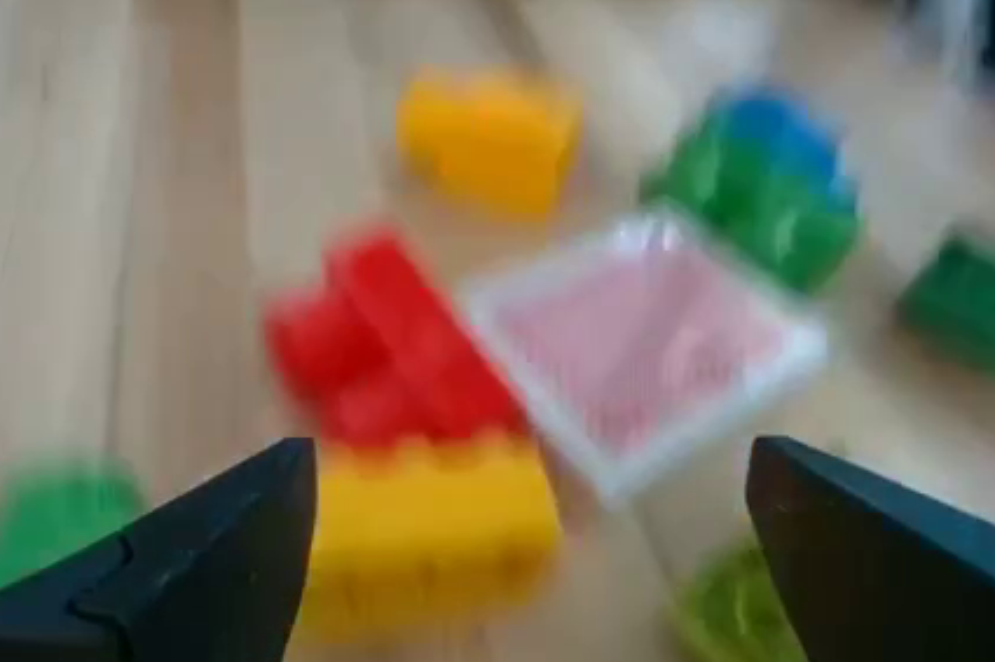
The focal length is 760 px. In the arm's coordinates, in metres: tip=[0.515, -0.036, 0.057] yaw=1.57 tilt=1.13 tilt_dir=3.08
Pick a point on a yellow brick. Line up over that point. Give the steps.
Yellow brick: pixel (427, 527)
Spot straight below the gripper: (491, 656)
Offset right in the image ~ -0.016 m
Offset up in the image ~ 0.010 m
Image right, in the arm's axes = (cos(yaw), sin(yaw)) = (cos(1.57), sin(1.57)) = (0.001, 1.000)
Image up, in the arm's axes = (-sin(yaw), cos(yaw)) = (-1.000, 0.001)
Move = offset right * image right + offset up * image up = -0.016 * (0.001, 1.000) + 0.010 * (-1.000, 0.001) = (-0.010, -0.016) m
Goal = tip + move = (0.515, -0.036) + (-0.010, -0.016) = (0.505, -0.052) m
Length of the move = sqrt((-0.010)**2 + (-0.016)**2) = 0.019 m
Lined up before the move (within 0.02 m)? 0.019 < 0.02, so yes
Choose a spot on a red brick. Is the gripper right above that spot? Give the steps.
Red brick: pixel (382, 347)
Spot straight below the gripper: (491, 656)
Offset right in the image ~ -0.027 m
Offset up in the image ~ 0.054 m
Image right, in the arm's axes = (cos(yaw), sin(yaw)) = (cos(1.57), sin(1.57)) = (0.001, 1.000)
Image up, in the arm's axes = (-sin(yaw), cos(yaw)) = (-1.000, 0.001)
Move = offset right * image right + offset up * image up = -0.027 * (0.001, 1.000) + 0.054 * (-1.000, 0.001) = (-0.054, -0.027) m
Goal = tip + move = (0.515, -0.036) + (-0.054, -0.027) = (0.461, -0.063) m
Length of the move = sqrt((-0.054)**2 + (-0.027)**2) = 0.060 m
Lined up (within 0.02 m)? 0.060 >= 0.02, so no
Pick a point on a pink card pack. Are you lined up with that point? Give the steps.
Pink card pack: pixel (640, 347)
Spot straight below the gripper: (491, 656)
Offset right in the image ~ 0.037 m
Offset up in the image ~ 0.072 m
Image right, in the arm's axes = (cos(yaw), sin(yaw)) = (cos(1.57), sin(1.57)) = (0.001, 1.000)
Image up, in the arm's axes = (-sin(yaw), cos(yaw)) = (-1.000, 0.001)
Move = offset right * image right + offset up * image up = 0.037 * (0.001, 1.000) + 0.072 * (-1.000, 0.001) = (-0.072, 0.037) m
Goal = tip + move = (0.515, -0.036) + (-0.072, 0.037) = (0.443, 0.001) m
Length of the move = sqrt((-0.072)**2 + 0.037**2) = 0.081 m
Lined up (within 0.02 m)? 0.081 >= 0.02, so no
